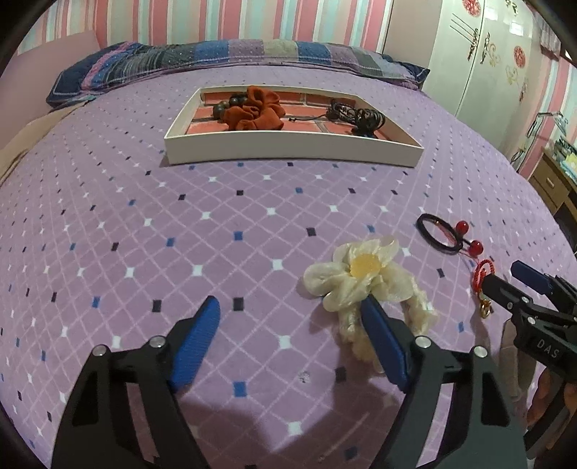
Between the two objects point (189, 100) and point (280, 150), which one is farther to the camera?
point (189, 100)

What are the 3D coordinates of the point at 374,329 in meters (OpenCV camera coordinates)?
(0.040, 0.043, 0.091)

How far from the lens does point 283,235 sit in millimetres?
161

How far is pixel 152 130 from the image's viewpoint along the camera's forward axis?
10.96 inches

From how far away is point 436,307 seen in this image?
0.131 meters

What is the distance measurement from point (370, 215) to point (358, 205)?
0.015 meters

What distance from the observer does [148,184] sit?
0.617 ft

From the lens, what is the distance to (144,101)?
0.405 meters

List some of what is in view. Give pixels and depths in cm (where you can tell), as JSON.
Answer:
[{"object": "white tray", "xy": [289, 148], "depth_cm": 22.7}, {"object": "white wardrobe", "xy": [479, 61]}, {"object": "patchwork pillow", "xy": [230, 59], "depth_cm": 73.3}, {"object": "rust scrunchie", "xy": [254, 108], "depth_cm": 25.4}, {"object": "cream flower scrunchie", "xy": [364, 277], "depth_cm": 11.5}]

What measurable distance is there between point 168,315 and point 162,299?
13 mm

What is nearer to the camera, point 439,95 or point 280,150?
point 280,150

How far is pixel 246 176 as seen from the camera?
206 mm

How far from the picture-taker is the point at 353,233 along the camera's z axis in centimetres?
16.9

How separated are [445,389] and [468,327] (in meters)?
0.055

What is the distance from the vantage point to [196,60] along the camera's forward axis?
27.48 inches

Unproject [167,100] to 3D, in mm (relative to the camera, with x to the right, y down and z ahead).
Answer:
(-281, -314, 387)

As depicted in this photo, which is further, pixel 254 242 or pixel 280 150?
pixel 280 150

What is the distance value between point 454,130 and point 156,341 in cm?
81.8
